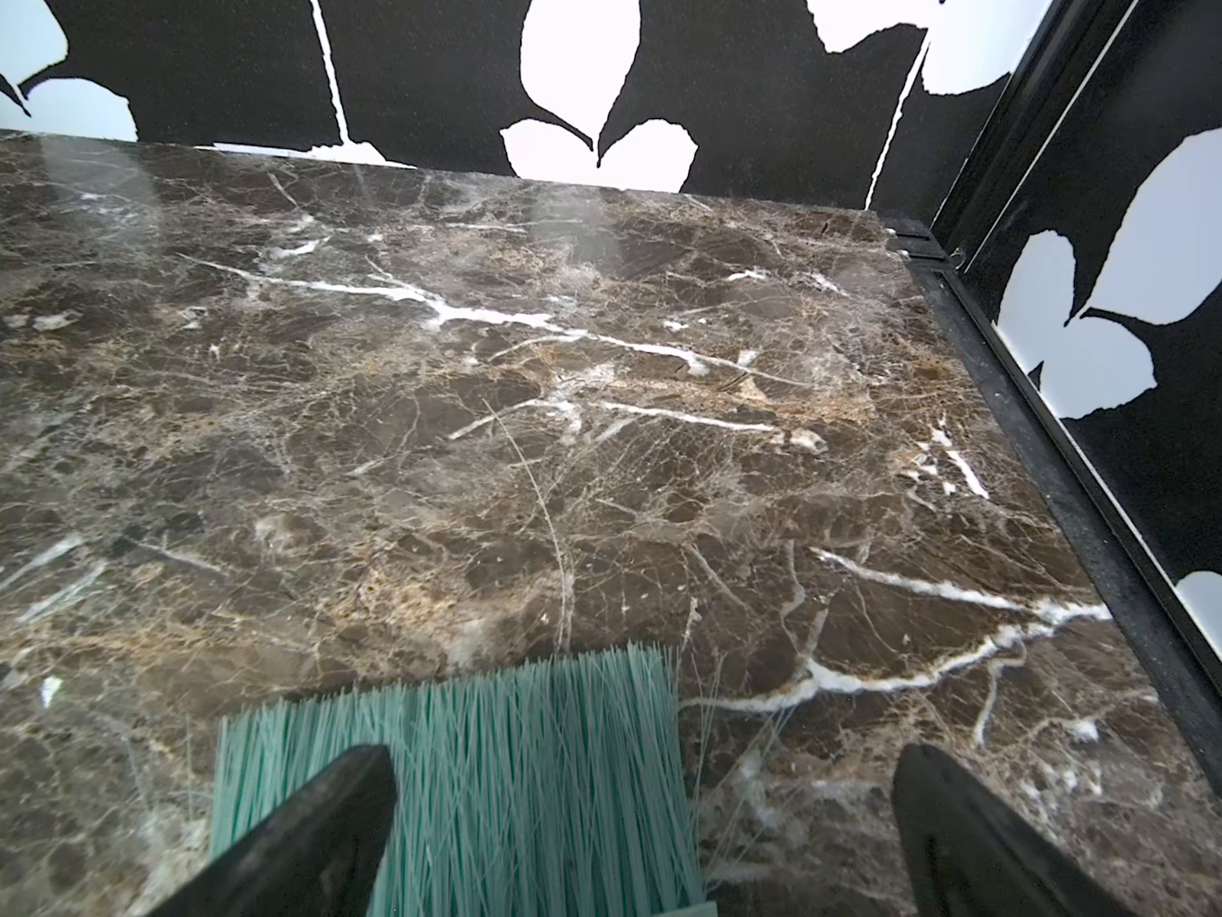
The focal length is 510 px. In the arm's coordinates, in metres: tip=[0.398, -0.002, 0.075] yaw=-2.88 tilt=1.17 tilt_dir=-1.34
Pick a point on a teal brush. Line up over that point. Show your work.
Teal brush: pixel (466, 763)
Spot straight below the gripper: (621, 825)
Gap right in the picture ≈ -0.046 m
Gap up in the picture ≈ 0.013 m
Picture right, in the arm's axes = (cos(yaw), sin(yaw)) = (cos(-2.88), sin(-2.88)) = (-0.966, -0.259)
Picture up, in the arm's axes = (-sin(yaw), cos(yaw)) = (0.259, -0.966)
Move = gap right × picture right + gap up × picture up = -0.046 × (-0.966, -0.259) + 0.013 × (0.259, -0.966) = (0.048, -0.001) m
Goal = tip + move = (0.398, -0.002) + (0.048, -0.001) = (0.446, -0.003) m
Distance to move = √(0.048² + (-0.001)²) = 0.048 m
Lined up already (within 0.02 m)? 0.048 ≥ 0.02, so no
